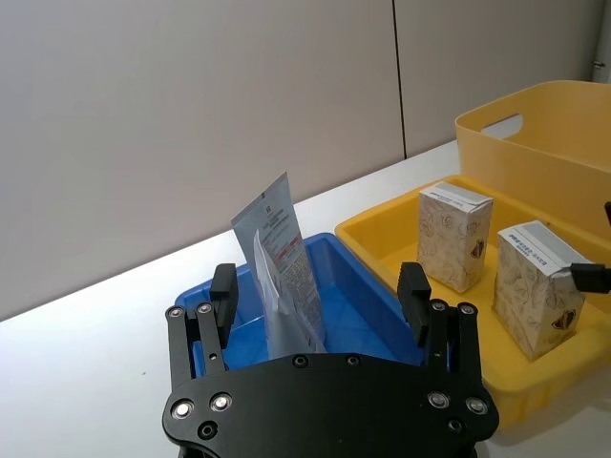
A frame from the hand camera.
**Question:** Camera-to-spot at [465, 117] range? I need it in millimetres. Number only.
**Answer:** 475

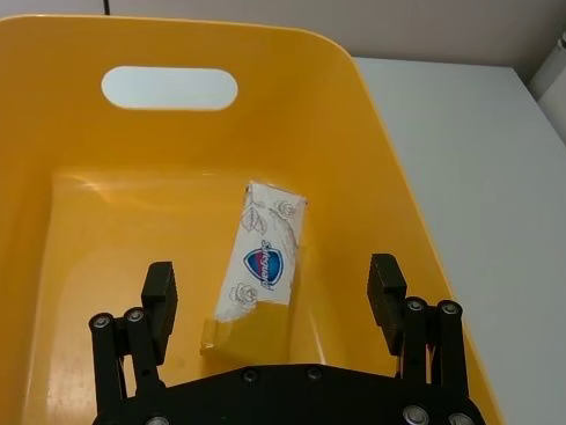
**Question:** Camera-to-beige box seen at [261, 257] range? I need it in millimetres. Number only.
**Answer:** 257

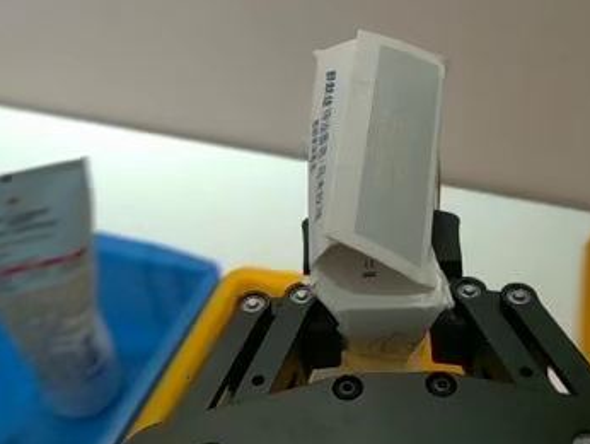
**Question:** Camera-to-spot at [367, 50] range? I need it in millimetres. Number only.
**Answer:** 153

